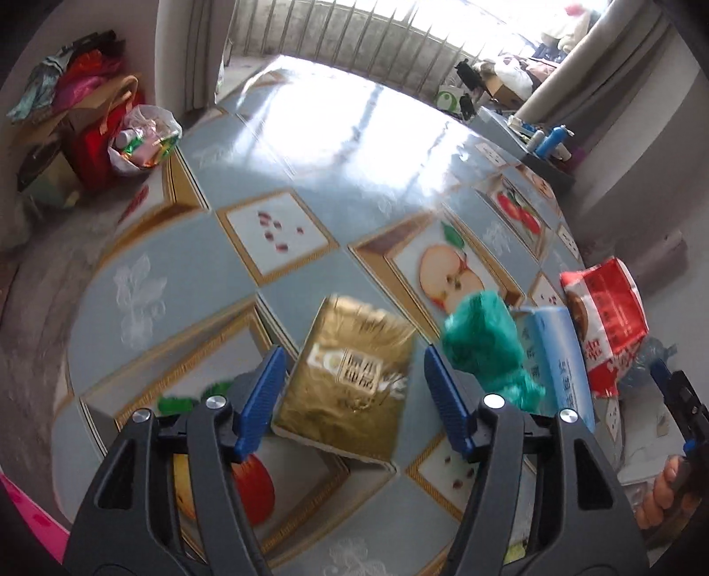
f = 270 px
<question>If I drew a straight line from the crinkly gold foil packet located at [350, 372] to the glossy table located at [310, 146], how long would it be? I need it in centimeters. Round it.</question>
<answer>23 cm</answer>
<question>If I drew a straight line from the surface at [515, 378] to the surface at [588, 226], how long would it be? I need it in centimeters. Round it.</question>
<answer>159 cm</answer>
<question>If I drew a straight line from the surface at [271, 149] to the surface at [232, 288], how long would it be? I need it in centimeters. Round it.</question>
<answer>15 cm</answer>
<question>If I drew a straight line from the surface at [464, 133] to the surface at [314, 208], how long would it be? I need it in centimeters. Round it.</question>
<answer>39 cm</answer>
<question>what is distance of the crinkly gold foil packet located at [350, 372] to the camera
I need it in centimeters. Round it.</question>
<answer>12 cm</answer>
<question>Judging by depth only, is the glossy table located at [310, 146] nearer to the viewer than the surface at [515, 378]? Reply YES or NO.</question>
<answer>NO</answer>
